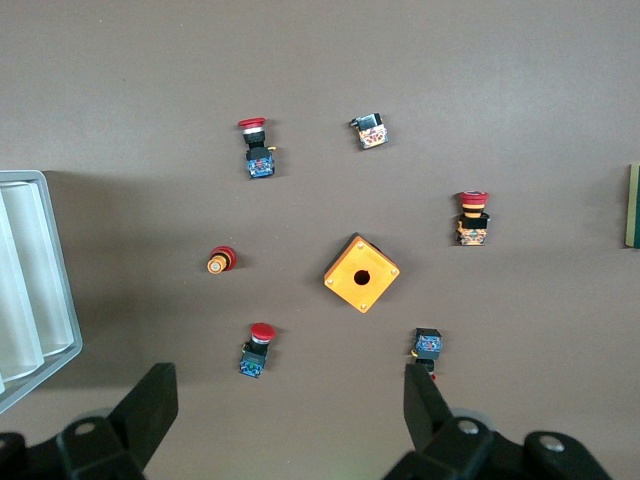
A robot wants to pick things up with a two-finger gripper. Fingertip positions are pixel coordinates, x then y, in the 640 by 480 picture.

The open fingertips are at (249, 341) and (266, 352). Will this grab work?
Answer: No

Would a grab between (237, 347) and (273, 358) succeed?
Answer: Yes

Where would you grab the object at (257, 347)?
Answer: [[239, 341], [274, 352]]

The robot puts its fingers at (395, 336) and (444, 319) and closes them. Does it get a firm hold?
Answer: No

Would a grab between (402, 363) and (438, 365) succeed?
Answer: No

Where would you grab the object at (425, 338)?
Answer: [[406, 343], [442, 347]]

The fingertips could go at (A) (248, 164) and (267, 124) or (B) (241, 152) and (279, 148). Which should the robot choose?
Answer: B

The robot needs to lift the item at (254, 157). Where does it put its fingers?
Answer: [[241, 151], [279, 145]]

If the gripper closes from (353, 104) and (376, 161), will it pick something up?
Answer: Yes

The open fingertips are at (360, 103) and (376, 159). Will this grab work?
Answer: Yes

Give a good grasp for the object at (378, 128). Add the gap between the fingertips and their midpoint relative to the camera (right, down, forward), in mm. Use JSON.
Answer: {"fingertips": [[350, 138], [388, 124]], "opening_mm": 55, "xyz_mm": [64, -155, 532]}

